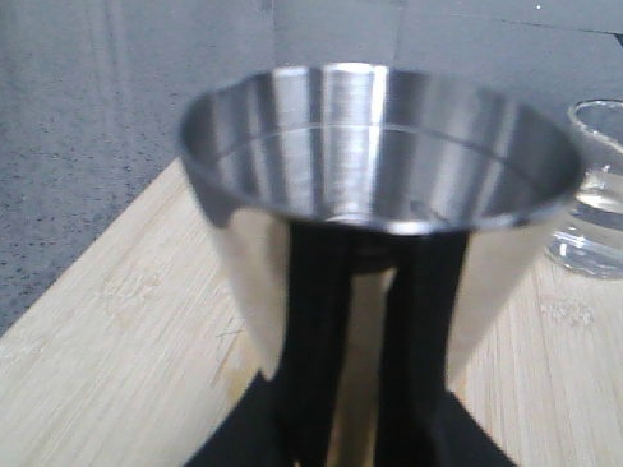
lens-to-point at column 435, row 192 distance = 0.097 meters
nearest to cam (the point at column 81, row 241|the point at column 355, row 350) = the point at column 355, row 350
the point at column 82, row 426 depth (from camera) = 0.184 meters
range the point at column 435, row 192 to the point at column 355, row 350 = 0.041 meters
distance from camera to the point at column 133, row 82 = 0.465 meters
true distance the point at column 467, row 457 to the point at column 81, row 241 = 0.249 meters
the point at column 467, row 457 depth value = 0.077 meters
line length the point at column 133, row 82 to the point at column 82, row 426 = 0.332 meters
